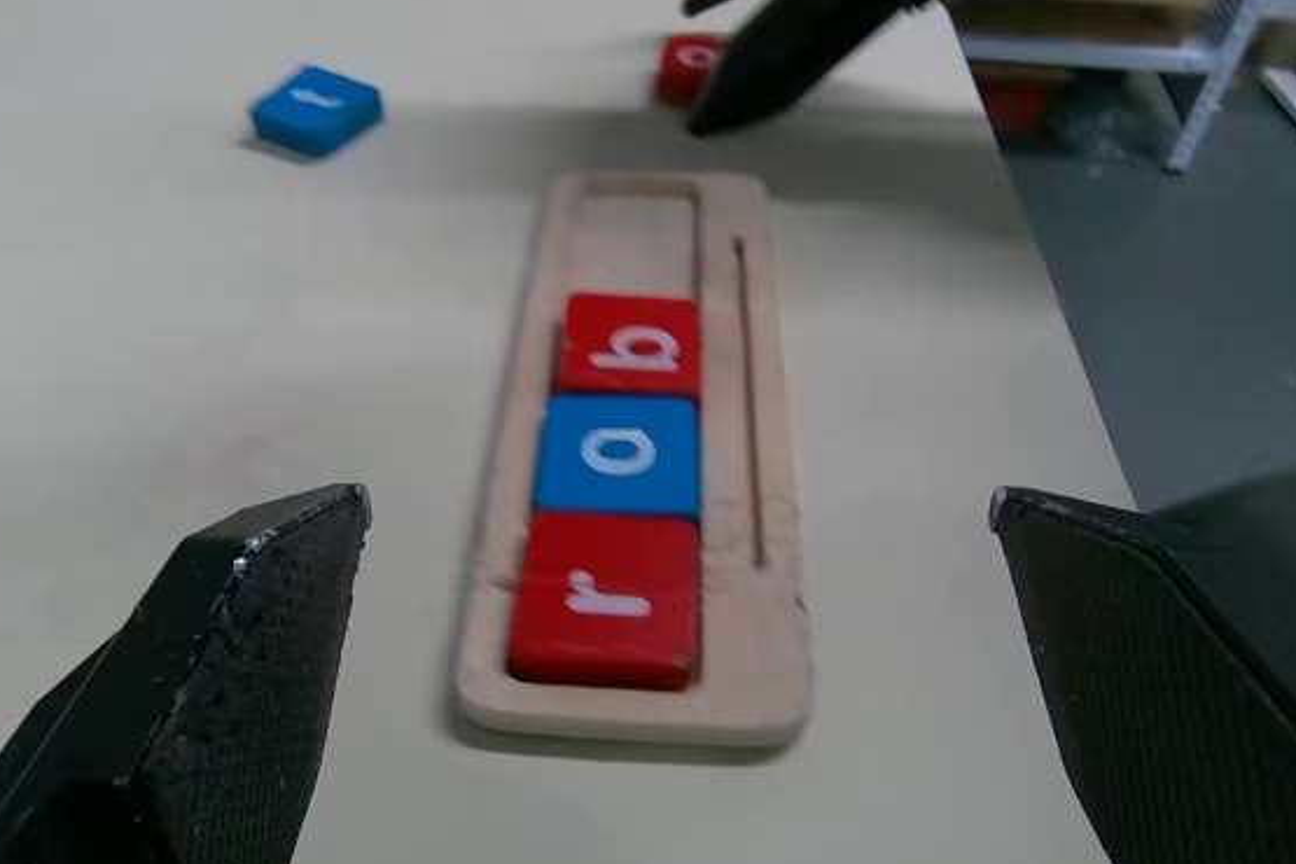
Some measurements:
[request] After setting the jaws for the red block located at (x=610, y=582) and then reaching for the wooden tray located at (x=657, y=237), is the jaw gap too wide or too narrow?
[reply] Too narrow.
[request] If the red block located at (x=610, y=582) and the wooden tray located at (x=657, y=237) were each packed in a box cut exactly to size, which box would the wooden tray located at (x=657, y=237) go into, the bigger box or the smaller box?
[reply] The bigger box.
